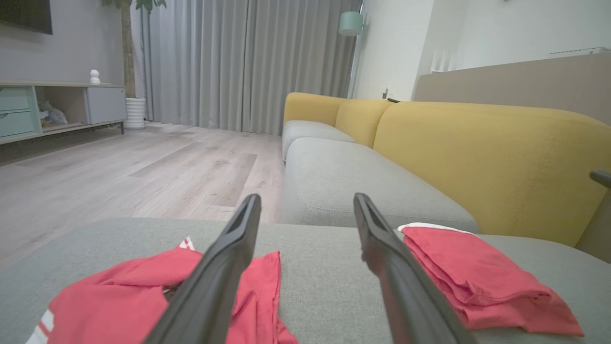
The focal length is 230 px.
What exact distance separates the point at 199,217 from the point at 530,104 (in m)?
1.520

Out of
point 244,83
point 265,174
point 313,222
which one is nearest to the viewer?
point 313,222

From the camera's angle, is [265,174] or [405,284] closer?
[405,284]

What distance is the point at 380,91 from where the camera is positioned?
235.2 centimetres

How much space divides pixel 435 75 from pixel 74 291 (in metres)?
1.919

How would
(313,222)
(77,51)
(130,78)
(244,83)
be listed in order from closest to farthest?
1. (313,222)
2. (77,51)
3. (130,78)
4. (244,83)

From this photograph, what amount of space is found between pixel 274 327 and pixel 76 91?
2.640 meters

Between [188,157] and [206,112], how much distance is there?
172.5cm

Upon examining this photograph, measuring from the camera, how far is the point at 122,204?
1.120 metres

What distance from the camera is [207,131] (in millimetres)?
3146

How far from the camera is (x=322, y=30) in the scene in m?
3.215

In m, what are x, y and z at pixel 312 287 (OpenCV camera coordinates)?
(0.008, 0.126, 0.281)

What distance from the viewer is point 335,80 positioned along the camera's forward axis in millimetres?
3447

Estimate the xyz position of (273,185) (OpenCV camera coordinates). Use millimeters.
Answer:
(-224, 13, 1627)

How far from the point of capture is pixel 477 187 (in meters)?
0.775

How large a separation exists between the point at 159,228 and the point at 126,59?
10.237ft

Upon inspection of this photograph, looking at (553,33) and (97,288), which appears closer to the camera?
(97,288)

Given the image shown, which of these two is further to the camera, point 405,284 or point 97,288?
point 97,288

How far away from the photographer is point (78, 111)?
1.886m

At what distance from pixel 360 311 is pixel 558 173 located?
0.721 meters

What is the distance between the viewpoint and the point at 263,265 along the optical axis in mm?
299

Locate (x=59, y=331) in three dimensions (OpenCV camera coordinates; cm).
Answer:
(-18.6, 11.2, 16.3)

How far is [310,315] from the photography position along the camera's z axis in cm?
24.4
